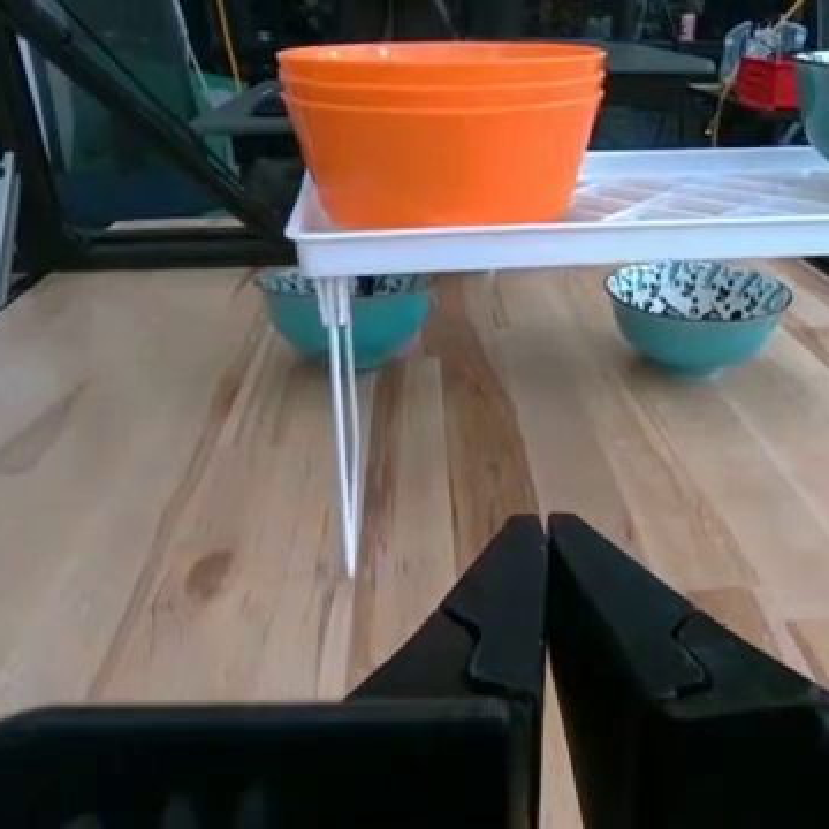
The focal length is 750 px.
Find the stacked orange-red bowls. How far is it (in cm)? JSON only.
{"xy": [445, 125], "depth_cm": 26.2}
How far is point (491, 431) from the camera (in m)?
0.443
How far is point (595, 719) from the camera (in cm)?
7.5
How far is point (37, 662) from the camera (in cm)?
28.7
